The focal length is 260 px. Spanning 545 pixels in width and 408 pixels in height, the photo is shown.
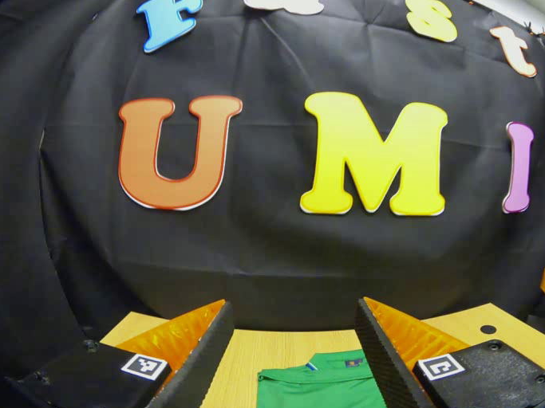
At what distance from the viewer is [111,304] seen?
55.4cm

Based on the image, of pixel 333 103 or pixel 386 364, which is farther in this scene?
pixel 333 103

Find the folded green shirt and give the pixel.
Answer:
(323, 407)

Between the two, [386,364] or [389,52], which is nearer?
[386,364]

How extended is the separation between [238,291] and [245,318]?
3.52 inches

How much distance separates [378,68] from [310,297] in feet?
2.125

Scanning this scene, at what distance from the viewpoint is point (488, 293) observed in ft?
1.794

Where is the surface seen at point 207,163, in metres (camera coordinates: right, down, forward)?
(-0.141, -0.096, 0.528)

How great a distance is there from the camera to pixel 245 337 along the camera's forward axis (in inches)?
20.53

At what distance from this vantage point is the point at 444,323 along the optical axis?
512 mm

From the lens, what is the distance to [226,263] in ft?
1.785

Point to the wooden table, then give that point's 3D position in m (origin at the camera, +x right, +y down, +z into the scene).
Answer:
[238,355], at (-0.081, 0.365, 0.451)

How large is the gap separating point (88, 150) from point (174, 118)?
9.49 inches

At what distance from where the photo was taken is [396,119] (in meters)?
0.495

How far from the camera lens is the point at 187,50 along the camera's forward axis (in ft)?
1.723

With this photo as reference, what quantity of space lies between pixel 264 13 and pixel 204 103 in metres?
0.356

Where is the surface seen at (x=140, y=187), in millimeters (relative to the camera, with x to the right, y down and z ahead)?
(-302, -40, 528)

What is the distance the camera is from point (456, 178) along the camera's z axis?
48.9cm
